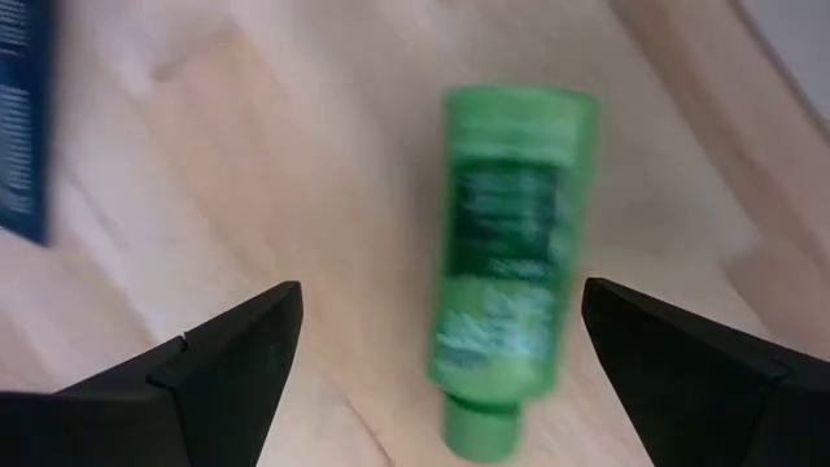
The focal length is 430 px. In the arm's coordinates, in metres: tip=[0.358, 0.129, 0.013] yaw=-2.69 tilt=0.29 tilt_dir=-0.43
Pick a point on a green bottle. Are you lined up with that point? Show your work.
Green bottle: pixel (520, 129)
Spot straight below the gripper: (453, 303)
Gap right in the image ~ 0.015 m
Gap up in the image ~ 0.043 m
Image right, in the arm's axes = (cos(yaw), sin(yaw)) = (cos(-2.69), sin(-2.69)) = (-0.900, -0.436)
Image up, in the arm's axes = (-sin(yaw), cos(yaw)) = (0.436, -0.900)
Move = gap right * image right + gap up * image up = 0.015 * (-0.900, -0.436) + 0.043 * (0.436, -0.900) = (0.005, -0.045) m
New position = tip + move = (0.358, 0.129) + (0.005, -0.045) = (0.363, 0.084) m
Length of the move = sqrt(0.005**2 + (-0.045)**2) = 0.045 m
Lined up (within 0.02 m)? 0.045 >= 0.02, so no
